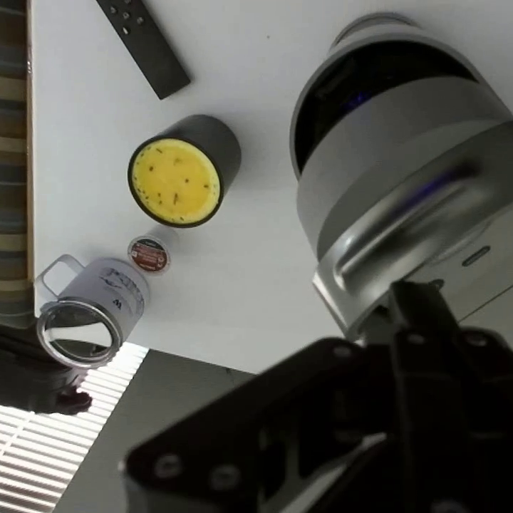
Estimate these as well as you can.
distance camera to the lid at pixel (79, 337) - 56.4 cm
the lid at pixel (79, 337) width - 8.8 cm
